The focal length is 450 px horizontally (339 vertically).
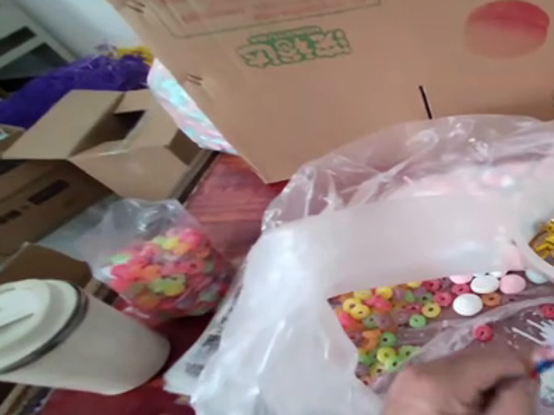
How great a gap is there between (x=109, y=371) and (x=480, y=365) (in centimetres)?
33.9

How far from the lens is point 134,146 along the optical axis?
1583 millimetres

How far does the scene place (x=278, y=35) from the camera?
47.1 cm

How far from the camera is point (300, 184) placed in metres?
0.392

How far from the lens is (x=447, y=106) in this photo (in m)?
0.512

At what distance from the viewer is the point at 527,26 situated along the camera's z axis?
1.350ft

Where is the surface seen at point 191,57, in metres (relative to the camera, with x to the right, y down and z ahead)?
(-0.078, -0.200, 0.511)

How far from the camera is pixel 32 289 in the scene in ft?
1.434

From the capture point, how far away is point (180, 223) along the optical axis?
532mm

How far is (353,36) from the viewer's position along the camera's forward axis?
45.7 centimetres

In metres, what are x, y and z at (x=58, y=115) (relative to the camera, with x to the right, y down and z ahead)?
(-0.641, -0.400, 1.824)

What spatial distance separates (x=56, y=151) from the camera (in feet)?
5.543

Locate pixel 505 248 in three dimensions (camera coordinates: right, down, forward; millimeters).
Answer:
(212, 57, 396)
